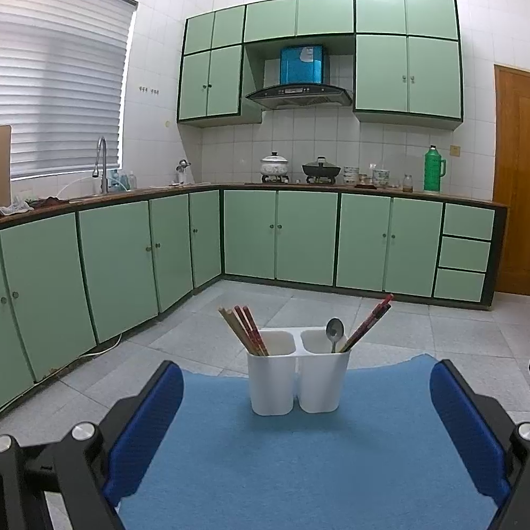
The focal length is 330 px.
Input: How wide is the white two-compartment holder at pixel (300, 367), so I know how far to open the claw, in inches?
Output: 5.5
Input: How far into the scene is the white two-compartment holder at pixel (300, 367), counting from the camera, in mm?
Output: 456
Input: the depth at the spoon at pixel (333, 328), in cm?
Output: 49.8
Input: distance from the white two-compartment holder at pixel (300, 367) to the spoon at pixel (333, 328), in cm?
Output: 8.2
